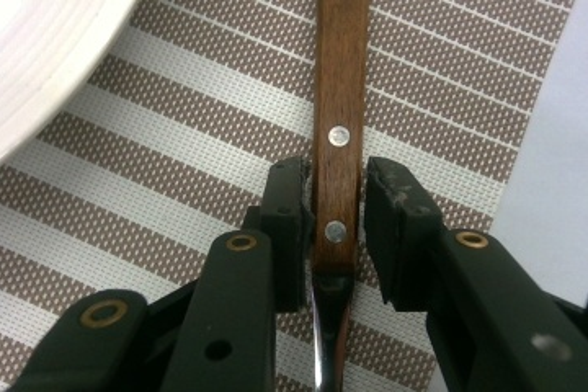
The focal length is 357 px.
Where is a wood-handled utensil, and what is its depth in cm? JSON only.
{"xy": [337, 123], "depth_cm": 9.5}
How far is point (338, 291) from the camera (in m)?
0.094
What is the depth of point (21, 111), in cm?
7.4
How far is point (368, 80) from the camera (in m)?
0.114
